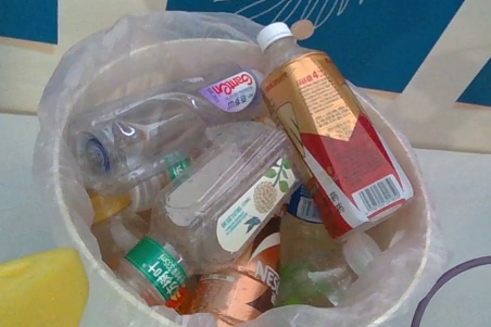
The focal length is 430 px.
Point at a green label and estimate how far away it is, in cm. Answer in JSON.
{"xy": [159, 267], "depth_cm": 26.5}
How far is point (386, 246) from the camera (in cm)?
30.7
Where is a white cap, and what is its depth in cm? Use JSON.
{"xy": [277, 29], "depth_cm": 36.3}
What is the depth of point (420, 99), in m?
0.775
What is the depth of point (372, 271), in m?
0.266
